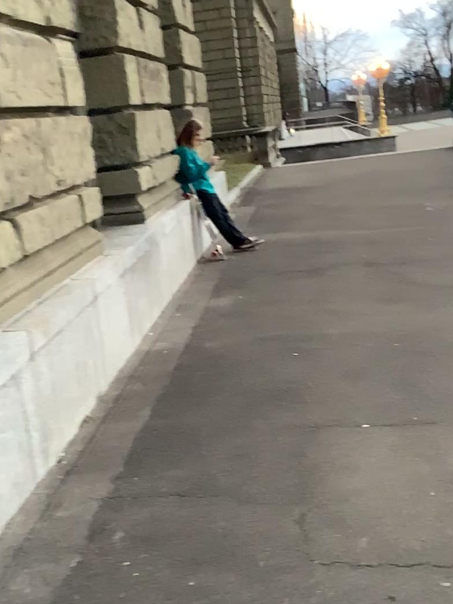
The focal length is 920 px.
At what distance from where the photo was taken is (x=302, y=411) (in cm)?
496

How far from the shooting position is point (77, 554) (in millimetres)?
3598

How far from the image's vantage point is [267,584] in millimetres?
3305

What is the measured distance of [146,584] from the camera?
11.0 feet

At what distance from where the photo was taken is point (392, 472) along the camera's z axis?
4163mm

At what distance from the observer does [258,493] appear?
4.03m

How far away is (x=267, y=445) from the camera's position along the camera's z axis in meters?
4.54
